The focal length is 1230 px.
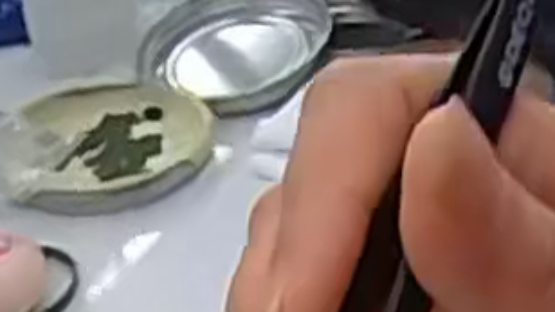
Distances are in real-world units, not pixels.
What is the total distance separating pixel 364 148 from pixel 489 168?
21 mm

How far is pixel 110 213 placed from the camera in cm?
42.0

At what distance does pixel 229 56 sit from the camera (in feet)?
1.687

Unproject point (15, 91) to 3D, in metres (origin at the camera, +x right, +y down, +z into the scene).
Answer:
(-0.115, -0.028, 0.542)

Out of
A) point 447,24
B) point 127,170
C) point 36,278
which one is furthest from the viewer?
point 447,24

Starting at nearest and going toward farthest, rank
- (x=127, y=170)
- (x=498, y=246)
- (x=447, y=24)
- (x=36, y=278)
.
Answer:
(x=498, y=246)
(x=36, y=278)
(x=127, y=170)
(x=447, y=24)

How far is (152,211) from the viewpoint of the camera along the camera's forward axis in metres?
0.423

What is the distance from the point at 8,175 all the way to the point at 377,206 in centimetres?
28.0

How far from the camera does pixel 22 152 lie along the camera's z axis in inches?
17.53

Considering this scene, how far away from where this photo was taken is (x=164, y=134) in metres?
0.465

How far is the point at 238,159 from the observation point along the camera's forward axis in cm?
44.6

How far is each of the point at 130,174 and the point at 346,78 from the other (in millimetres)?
270

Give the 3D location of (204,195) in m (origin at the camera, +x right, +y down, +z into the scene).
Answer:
(-0.025, 0.014, 0.429)

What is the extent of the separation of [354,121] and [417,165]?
22 mm

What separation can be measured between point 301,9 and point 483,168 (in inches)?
14.81

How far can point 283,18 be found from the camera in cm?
51.5

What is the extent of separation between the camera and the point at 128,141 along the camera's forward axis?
1.526ft

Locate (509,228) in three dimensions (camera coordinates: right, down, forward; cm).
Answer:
(2.9, 0.9, 15.7)

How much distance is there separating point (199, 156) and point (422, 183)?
0.307m

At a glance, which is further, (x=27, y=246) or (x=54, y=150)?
(x=54, y=150)

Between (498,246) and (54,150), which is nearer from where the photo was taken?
(498,246)

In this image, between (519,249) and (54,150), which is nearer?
(519,249)

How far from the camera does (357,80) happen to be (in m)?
0.176
